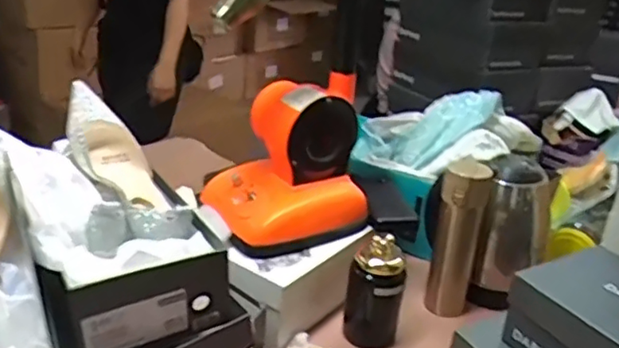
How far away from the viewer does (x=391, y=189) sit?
1.082 metres

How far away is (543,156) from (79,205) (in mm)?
954

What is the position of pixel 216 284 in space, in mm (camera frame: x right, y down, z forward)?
(-96, 115, 651)

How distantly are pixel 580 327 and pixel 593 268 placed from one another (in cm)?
9.4

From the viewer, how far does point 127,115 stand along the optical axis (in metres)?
2.003

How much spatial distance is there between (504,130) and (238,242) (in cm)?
53.7

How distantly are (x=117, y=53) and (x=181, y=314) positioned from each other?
149.5cm

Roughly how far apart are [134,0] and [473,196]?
1.342 meters

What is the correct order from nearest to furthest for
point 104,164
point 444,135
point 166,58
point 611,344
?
point 611,344
point 104,164
point 444,135
point 166,58

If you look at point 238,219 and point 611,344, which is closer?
point 611,344

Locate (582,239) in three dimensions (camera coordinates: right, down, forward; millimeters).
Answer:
(439, 106, 1015)

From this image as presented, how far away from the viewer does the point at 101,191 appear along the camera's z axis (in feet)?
2.429

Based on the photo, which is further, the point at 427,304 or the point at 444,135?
the point at 444,135

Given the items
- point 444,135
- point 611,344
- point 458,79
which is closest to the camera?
point 611,344

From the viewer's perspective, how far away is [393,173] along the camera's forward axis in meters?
1.084

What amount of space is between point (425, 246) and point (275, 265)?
30.2 cm

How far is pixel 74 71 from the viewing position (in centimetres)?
218.7

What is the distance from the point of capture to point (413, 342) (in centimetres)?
91.2

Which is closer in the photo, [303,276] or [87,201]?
[87,201]

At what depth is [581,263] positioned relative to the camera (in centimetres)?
73.1

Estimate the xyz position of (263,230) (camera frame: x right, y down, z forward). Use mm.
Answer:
(-63, 79, 869)

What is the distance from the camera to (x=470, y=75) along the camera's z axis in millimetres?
1224

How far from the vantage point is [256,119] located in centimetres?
92.4
